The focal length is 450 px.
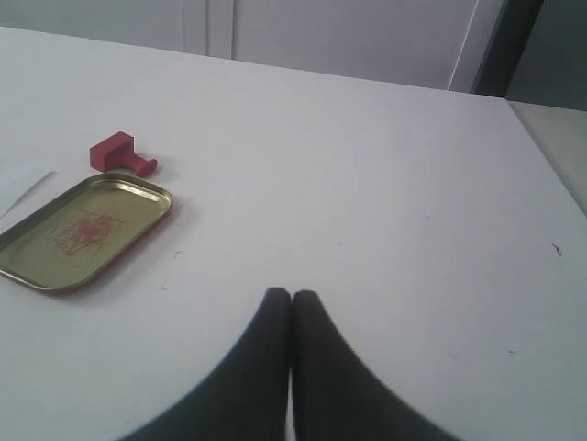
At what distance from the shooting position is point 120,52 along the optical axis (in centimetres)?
68.8

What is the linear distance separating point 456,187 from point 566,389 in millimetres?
220

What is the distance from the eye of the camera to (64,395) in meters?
0.260

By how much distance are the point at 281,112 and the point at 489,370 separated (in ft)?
1.250

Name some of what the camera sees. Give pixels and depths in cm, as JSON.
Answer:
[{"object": "lid", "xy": [84, 231], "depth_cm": 37.0}]

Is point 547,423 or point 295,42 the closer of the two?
point 547,423

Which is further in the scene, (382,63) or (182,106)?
(382,63)

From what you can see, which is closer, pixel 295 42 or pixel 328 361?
pixel 328 361

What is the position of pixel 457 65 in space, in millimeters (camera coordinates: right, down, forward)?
(279, -225, 772)

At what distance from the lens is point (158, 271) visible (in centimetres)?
34.2

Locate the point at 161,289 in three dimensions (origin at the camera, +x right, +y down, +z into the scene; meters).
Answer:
(-0.094, 0.066, 0.328)

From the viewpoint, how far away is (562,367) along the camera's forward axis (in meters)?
0.300

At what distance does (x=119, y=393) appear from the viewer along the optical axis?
264mm

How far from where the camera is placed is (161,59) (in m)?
0.681

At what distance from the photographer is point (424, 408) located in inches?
2.43

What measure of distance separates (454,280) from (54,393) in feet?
0.933

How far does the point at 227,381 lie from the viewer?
71mm

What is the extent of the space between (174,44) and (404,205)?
569 millimetres
